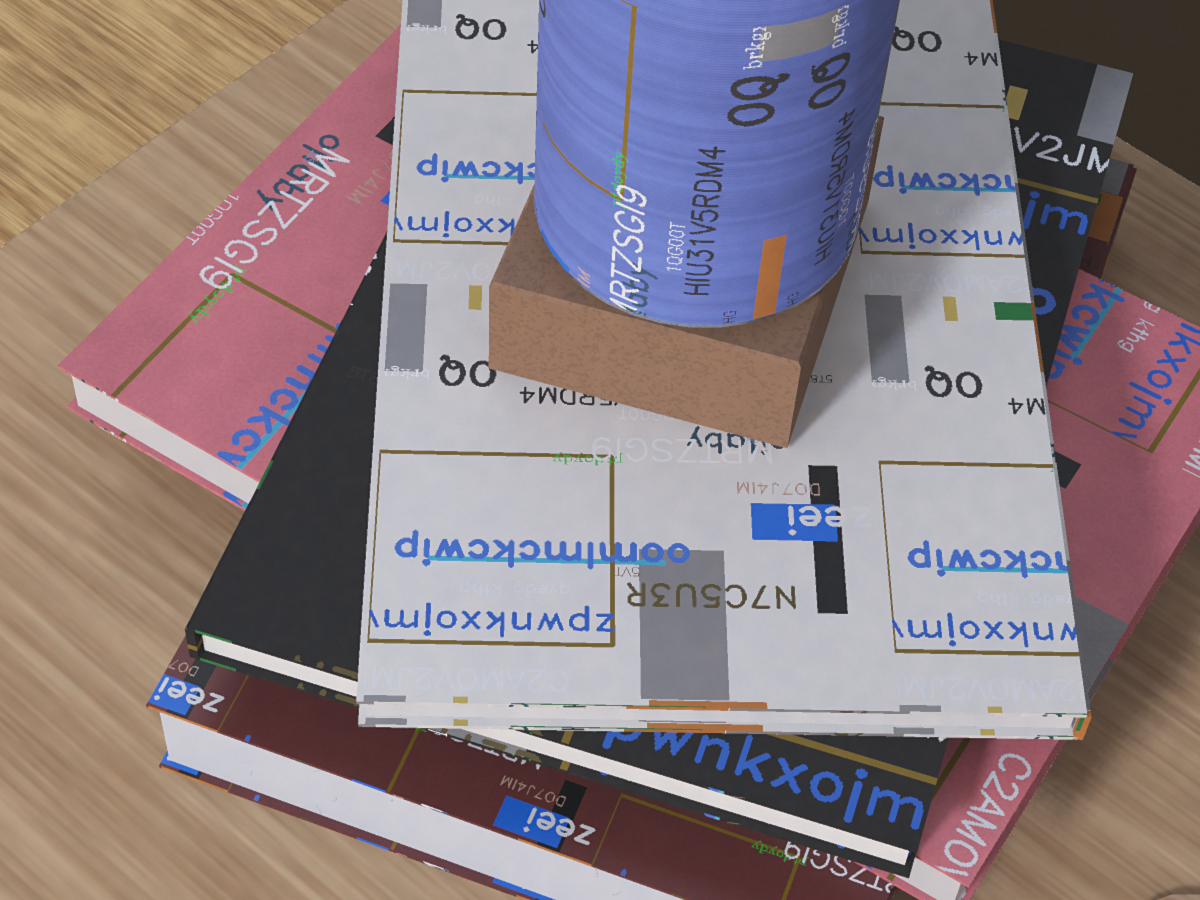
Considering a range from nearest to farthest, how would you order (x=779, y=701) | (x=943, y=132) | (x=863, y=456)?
1. (x=779, y=701)
2. (x=863, y=456)
3. (x=943, y=132)

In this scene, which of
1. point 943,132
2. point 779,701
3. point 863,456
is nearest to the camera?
point 779,701

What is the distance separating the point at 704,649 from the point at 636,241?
8.0 centimetres

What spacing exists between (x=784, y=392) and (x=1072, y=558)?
76 mm

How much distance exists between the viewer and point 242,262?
55.7 cm

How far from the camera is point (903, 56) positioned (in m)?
0.574

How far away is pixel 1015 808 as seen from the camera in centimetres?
48.2

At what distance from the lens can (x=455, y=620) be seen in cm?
47.8

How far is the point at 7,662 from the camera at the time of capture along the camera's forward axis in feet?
1.776

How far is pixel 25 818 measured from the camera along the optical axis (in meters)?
0.519

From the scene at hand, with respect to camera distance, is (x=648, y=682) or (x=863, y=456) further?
(x=863, y=456)

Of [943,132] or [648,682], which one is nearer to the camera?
[648,682]

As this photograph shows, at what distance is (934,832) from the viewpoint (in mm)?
478

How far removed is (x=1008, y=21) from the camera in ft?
2.883

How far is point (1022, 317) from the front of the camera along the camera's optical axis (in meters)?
0.529

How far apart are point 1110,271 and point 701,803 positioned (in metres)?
0.212

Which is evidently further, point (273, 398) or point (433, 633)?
point (273, 398)

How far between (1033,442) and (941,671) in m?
0.060

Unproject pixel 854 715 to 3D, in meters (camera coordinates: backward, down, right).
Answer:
(-0.475, 0.051, 0.049)

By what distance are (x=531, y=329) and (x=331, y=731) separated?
0.092m

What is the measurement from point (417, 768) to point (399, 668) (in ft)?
0.121

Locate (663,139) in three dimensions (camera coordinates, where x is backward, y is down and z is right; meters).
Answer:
(-0.442, -0.056, 0.011)

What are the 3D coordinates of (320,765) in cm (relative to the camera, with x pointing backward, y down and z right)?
(-49.9, 6.4, -5.7)
